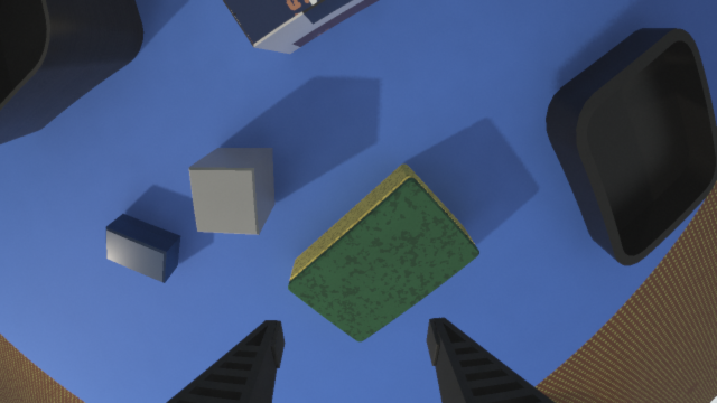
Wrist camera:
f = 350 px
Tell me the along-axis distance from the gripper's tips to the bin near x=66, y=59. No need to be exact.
0.03m
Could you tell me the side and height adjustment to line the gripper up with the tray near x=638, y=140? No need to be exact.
0.20m to the right, then 0.06m up
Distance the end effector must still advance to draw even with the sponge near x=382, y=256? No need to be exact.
0.07m
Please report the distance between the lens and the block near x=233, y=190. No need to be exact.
0.16m
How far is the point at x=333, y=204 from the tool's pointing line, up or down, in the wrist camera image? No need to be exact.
0.01m up
